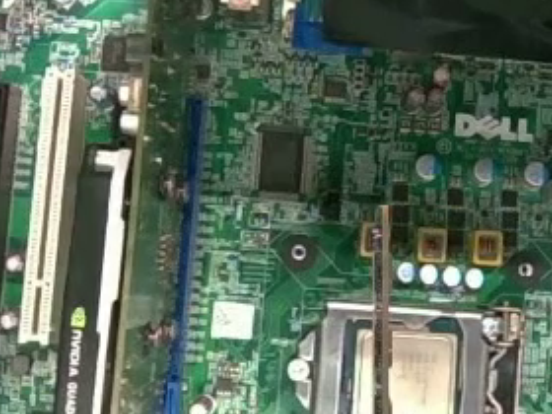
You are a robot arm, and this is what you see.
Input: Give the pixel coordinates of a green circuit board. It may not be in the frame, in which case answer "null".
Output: (241, 247)
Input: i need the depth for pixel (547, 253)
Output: 10.0 inches
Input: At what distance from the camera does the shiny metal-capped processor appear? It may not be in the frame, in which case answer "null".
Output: 9.7 inches
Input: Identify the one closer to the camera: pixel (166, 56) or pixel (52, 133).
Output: pixel (166, 56)
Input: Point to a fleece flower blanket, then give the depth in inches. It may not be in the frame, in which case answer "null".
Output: null
